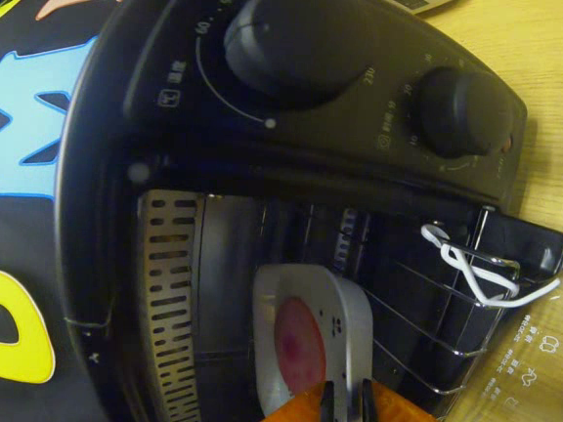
The toaster oven near (303,94) sits 2.8 inches from the camera.
From where the picture was taken, the pink food near (299,346) is about 7.0 inches away.
The point at (395,205) and the point at (328,67) differ in depth, and the closer of them is the point at (328,67).
When the point at (437,358) and the point at (283,179) are compared by camera distance, the farther is the point at (437,358).
The depth offset of the point at (419,197) relative to the point at (312,112) is 0.9 inches.
The point at (433,97) has a depth from the camera of 3.4 inches.
Measured in 3D, the distance from the toaster oven near (303,94) to the pink food near (299,346) is 6.6 inches.
